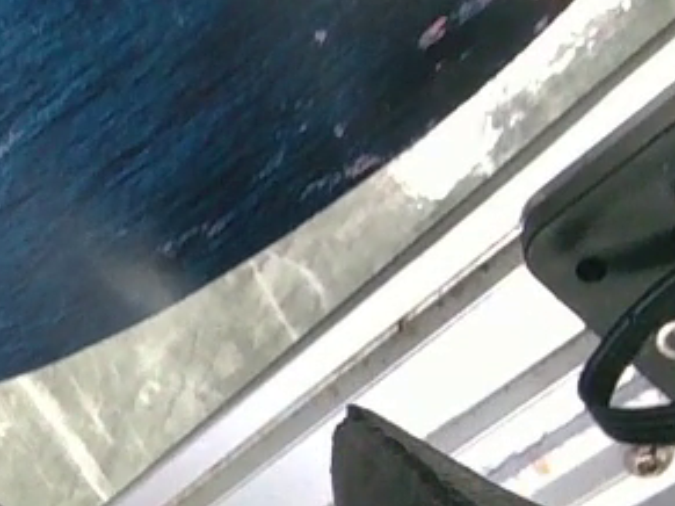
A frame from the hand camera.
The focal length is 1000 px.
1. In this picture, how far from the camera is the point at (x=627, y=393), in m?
0.252
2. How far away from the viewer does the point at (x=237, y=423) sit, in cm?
27.2
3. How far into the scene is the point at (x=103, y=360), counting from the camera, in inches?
10.5
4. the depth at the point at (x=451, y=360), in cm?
25.7
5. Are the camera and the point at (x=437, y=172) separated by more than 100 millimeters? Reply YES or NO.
YES.
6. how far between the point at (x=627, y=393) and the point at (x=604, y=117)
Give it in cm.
6.6
